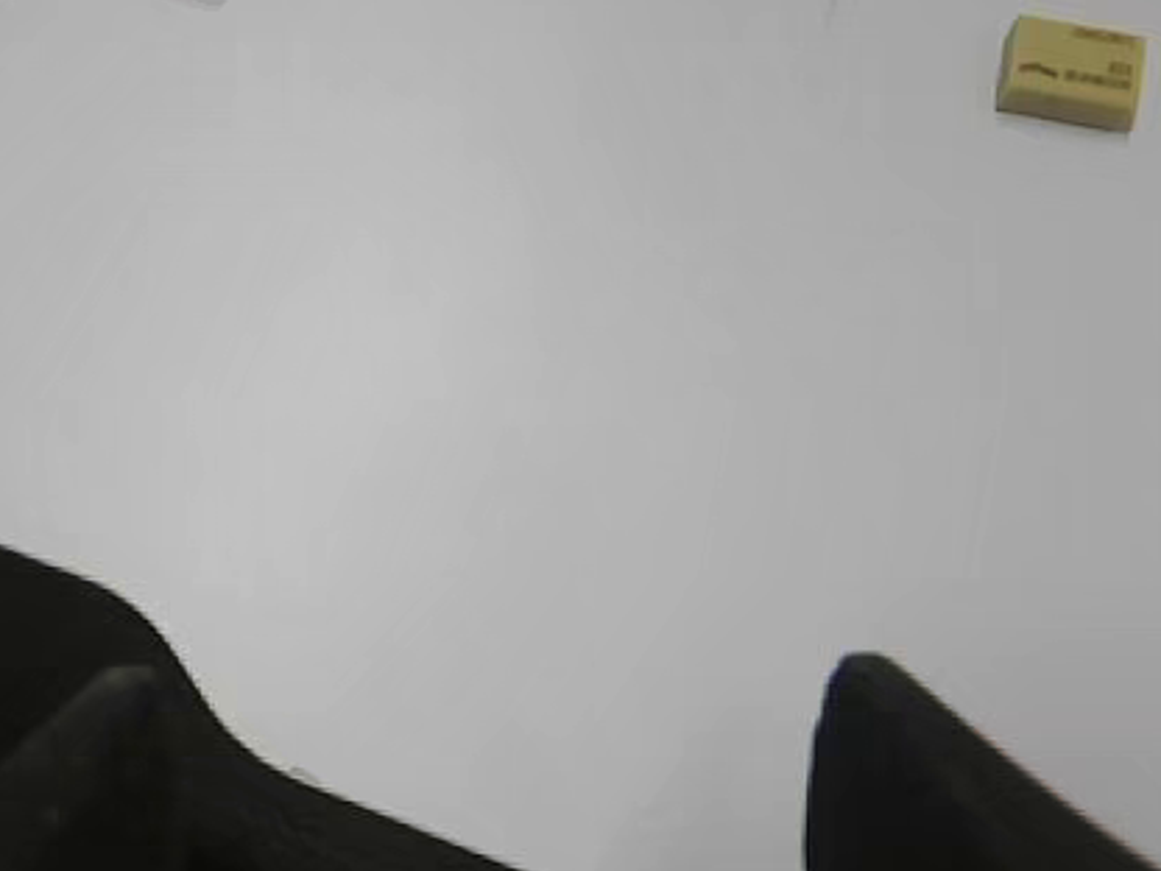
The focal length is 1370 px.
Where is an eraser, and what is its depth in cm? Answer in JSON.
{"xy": [1073, 73], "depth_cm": 33.8}
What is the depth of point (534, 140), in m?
0.348
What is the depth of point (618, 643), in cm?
31.2
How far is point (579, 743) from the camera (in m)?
0.306
